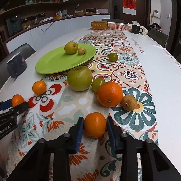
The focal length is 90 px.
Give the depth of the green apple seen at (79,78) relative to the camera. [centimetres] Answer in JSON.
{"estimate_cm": 14.4}
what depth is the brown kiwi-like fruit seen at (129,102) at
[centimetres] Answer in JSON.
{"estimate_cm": 12.1}
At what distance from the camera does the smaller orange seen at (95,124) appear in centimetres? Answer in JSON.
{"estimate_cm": 10.0}
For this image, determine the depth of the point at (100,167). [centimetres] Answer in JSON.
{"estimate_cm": 8.1}
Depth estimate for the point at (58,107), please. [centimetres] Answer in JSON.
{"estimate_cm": 15.4}
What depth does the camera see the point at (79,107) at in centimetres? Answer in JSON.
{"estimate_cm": 15.0}
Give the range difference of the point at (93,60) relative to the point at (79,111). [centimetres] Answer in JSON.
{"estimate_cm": 10.7}
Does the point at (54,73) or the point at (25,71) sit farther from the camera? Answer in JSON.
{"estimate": "point at (25,71)"}
